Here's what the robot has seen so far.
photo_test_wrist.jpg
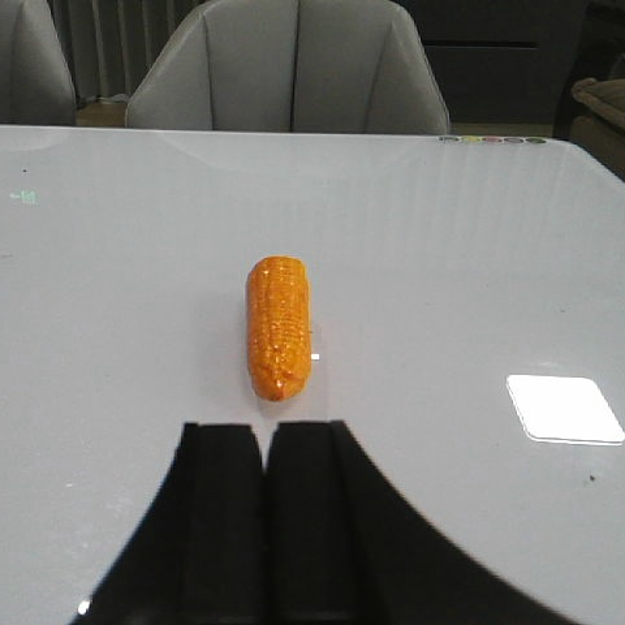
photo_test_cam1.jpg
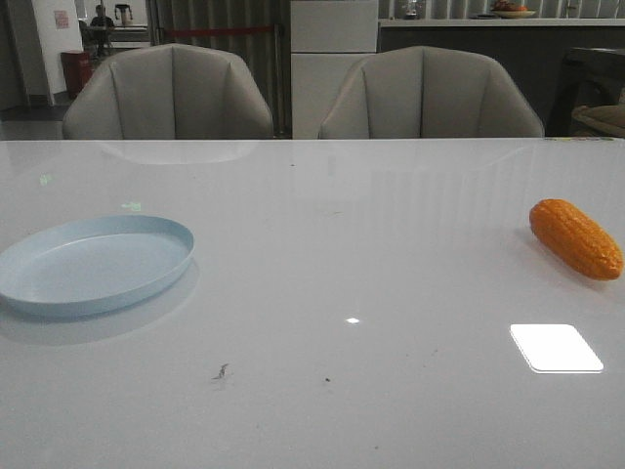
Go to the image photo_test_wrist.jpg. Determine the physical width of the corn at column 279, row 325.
around 1.6 inches

